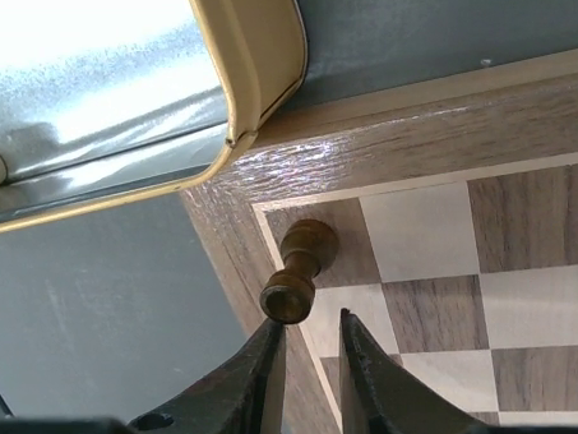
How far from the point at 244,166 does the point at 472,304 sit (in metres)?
0.080

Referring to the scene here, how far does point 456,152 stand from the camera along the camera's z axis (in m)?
0.127

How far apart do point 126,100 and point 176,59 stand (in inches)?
0.97

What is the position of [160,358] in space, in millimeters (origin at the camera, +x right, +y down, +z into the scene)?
(-63, 69, 243)

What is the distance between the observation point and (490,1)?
0.431 feet

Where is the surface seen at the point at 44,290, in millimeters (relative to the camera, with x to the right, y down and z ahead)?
(-115, 35, 240)

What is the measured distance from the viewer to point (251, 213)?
0.155 meters

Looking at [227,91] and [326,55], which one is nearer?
[227,91]

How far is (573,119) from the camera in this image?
0.377ft

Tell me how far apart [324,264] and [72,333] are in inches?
6.46

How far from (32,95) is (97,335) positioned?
120mm

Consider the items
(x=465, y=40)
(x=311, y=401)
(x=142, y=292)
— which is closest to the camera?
(x=465, y=40)

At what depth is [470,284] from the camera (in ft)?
0.476

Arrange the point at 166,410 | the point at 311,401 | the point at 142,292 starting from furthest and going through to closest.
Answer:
1. the point at 142,292
2. the point at 311,401
3. the point at 166,410

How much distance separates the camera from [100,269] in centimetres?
22.3

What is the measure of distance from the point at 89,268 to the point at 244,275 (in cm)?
9.1

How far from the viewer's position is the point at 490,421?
0.171m

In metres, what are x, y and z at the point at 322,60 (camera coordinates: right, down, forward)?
(0.010, -0.046, 0.151)

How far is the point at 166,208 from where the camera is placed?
7.72 inches

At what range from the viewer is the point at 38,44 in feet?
0.560

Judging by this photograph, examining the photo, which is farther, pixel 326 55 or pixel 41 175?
pixel 41 175

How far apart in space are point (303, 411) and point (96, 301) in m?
0.109

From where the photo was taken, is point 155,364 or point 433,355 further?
point 155,364
